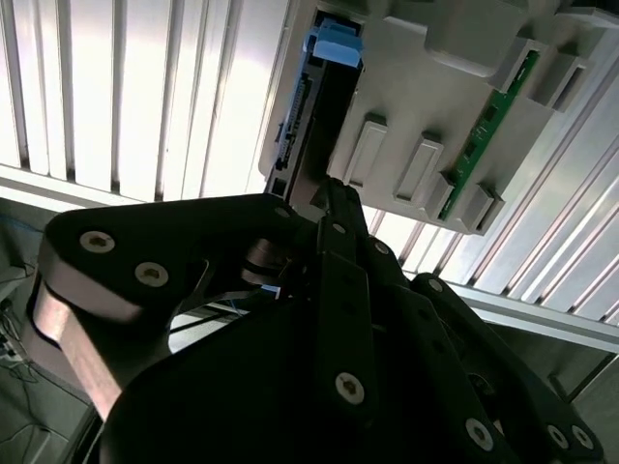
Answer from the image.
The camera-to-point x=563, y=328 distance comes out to 41.1 cm.
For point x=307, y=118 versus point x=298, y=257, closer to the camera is point x=298, y=257.
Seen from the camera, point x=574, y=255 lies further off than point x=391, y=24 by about 10.2 cm.
